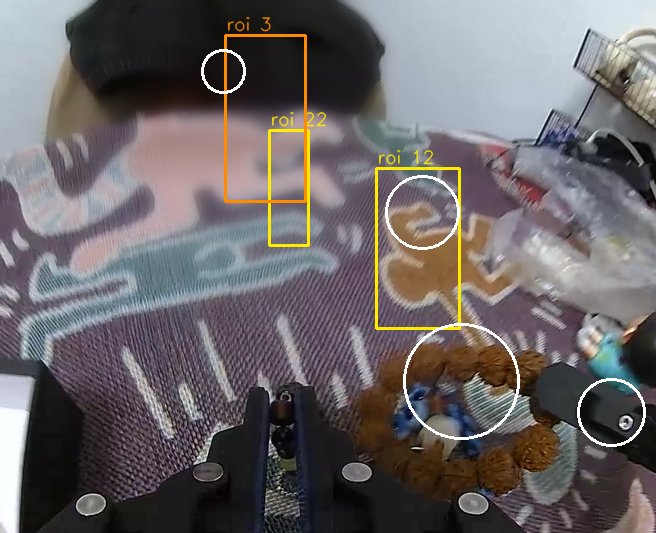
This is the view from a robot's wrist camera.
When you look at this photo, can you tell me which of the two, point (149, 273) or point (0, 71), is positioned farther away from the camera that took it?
It's point (0, 71).
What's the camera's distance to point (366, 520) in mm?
Maybe 65 mm.
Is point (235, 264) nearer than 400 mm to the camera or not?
yes
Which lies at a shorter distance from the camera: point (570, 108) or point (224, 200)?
Point (224, 200), it seems.
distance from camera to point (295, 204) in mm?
Looks like 319 mm.
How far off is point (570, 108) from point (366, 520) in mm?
About 931 mm apart.
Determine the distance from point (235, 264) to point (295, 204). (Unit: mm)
~88 mm
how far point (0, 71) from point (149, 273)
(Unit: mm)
Roughly 1479 mm.
